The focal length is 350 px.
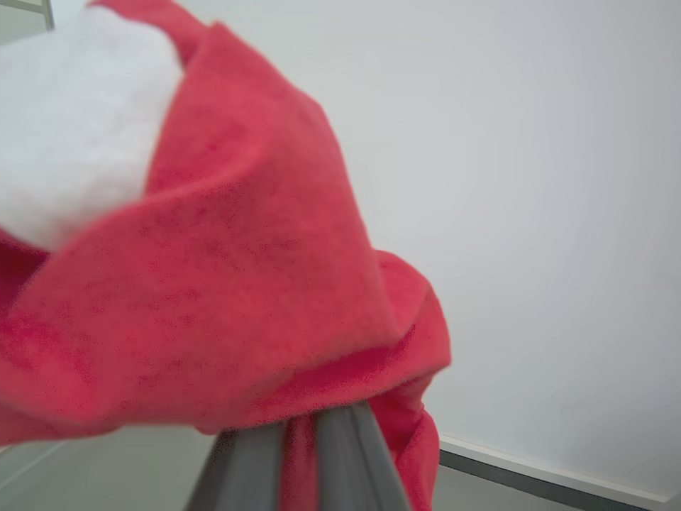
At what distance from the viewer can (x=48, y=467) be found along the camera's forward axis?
66.5 centimetres

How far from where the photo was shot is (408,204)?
23.54 inches

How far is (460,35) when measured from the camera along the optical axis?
0.503 m

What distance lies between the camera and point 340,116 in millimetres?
603

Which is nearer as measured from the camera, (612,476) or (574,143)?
(574,143)

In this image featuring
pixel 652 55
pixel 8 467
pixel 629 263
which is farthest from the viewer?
pixel 8 467

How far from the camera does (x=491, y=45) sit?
492mm

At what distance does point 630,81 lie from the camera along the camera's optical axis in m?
0.444

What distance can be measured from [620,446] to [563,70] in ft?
1.888

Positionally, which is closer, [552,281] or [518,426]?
[552,281]

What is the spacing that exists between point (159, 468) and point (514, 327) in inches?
29.95

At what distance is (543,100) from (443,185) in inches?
6.36

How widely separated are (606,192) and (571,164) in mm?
57

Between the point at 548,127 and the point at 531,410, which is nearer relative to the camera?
the point at 548,127

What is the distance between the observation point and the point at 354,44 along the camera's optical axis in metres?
0.561

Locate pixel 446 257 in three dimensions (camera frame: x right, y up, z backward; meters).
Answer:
(0.174, -0.004, -0.596)

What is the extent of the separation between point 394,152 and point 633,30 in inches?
12.21

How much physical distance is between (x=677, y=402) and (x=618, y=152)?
1.232 feet

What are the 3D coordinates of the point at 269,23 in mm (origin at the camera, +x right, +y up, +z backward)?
(-121, 395, -606)

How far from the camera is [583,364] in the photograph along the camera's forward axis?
0.554 metres

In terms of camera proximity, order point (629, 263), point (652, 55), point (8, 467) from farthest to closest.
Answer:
point (8, 467) → point (629, 263) → point (652, 55)

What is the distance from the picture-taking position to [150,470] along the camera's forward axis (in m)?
0.671

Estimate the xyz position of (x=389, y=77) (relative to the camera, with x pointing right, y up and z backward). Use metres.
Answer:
(0.073, 0.269, -0.555)
